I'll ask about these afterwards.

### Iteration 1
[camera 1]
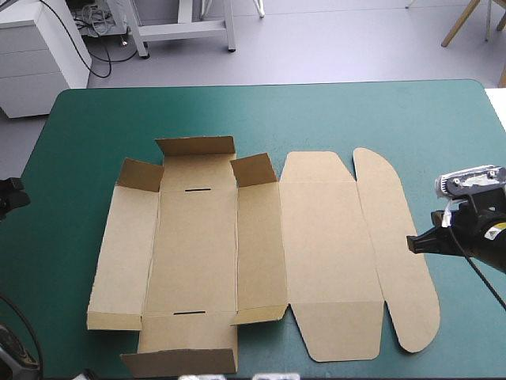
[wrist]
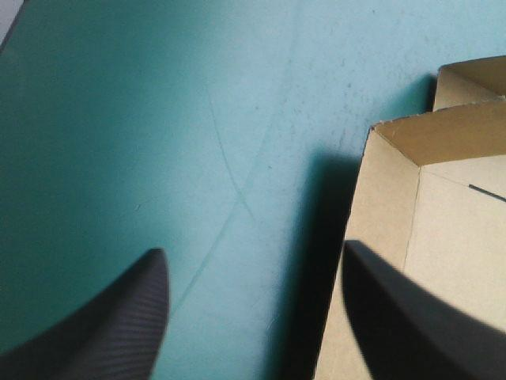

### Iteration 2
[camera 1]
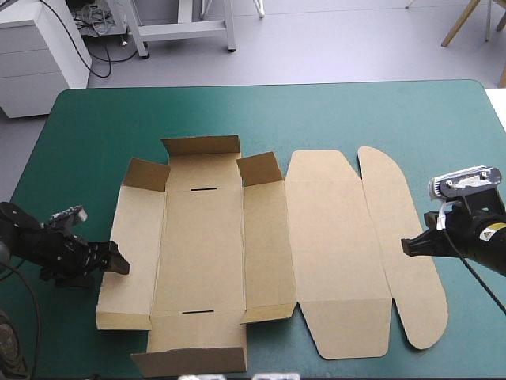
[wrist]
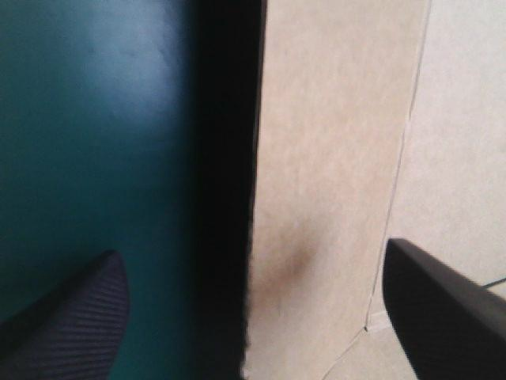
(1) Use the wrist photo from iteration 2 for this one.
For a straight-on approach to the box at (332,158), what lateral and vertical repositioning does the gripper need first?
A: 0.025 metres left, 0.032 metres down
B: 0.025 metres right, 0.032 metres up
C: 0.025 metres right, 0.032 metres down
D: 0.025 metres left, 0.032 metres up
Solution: B
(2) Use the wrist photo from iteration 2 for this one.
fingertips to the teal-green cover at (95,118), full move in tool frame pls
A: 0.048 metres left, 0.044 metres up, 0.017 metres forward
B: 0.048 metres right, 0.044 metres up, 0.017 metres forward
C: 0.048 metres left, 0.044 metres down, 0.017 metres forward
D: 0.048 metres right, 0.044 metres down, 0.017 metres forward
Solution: A
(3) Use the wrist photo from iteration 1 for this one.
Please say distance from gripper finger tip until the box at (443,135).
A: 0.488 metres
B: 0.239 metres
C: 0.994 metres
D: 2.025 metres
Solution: B
